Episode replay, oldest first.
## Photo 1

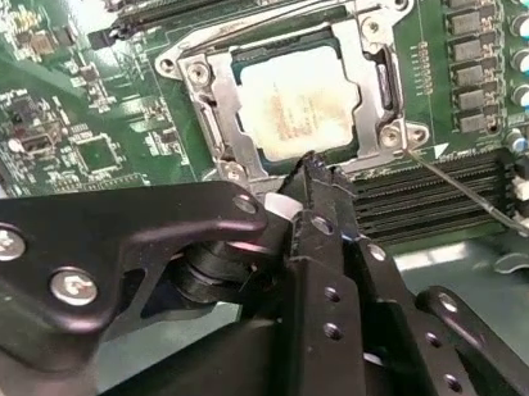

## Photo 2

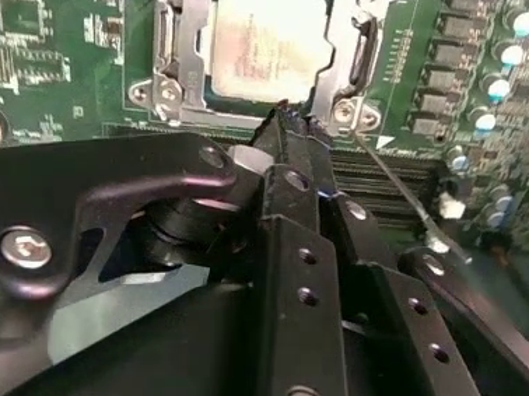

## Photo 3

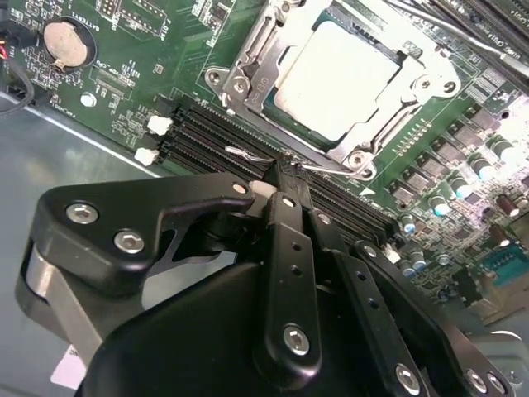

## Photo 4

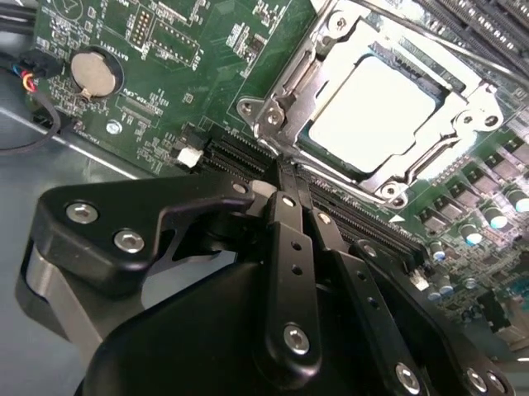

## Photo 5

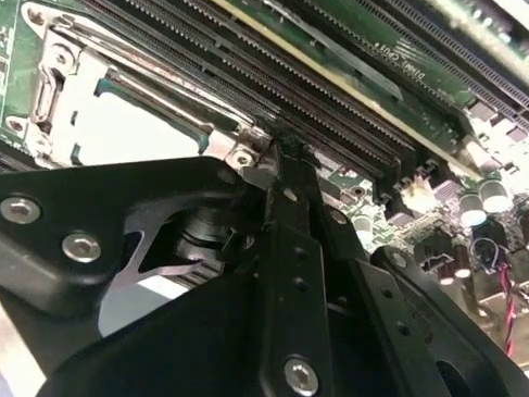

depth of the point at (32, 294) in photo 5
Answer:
6.6 cm
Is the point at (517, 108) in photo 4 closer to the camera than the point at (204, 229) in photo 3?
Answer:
no
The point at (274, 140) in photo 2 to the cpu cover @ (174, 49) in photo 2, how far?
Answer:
8.2 cm
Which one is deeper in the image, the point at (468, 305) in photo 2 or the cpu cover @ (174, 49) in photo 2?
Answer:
the cpu cover @ (174, 49) in photo 2
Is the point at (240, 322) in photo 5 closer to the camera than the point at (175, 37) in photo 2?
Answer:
yes
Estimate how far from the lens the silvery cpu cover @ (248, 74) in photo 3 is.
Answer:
15.2 cm
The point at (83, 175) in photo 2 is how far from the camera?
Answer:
8.6 cm
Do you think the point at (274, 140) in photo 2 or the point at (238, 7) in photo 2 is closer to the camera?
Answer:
the point at (274, 140) in photo 2
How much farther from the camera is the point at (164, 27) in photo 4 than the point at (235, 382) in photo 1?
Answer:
6.5 cm
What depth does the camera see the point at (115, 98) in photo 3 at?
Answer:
17.0 cm
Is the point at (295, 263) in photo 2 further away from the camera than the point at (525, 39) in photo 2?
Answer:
no
